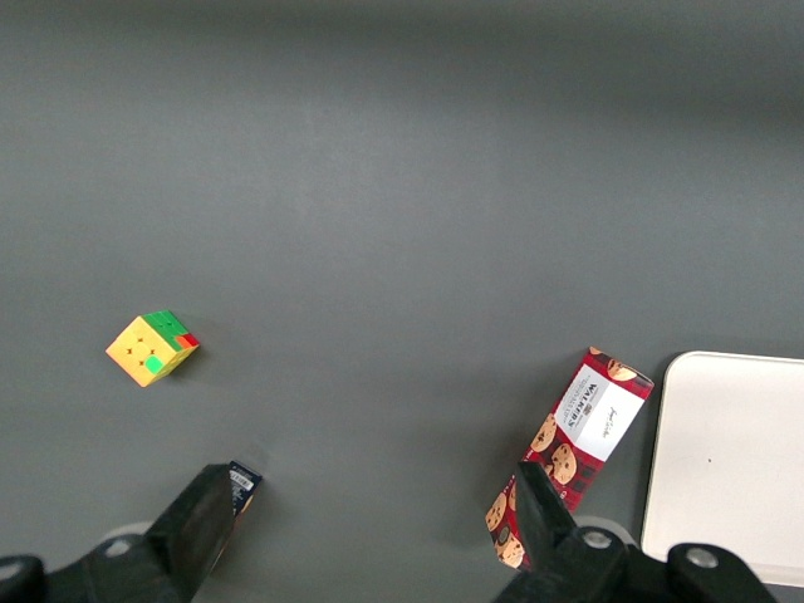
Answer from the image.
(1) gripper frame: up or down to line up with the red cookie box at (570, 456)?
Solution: down
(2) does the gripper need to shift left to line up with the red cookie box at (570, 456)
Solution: nope
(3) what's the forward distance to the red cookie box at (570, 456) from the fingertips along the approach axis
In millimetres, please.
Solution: 293 mm
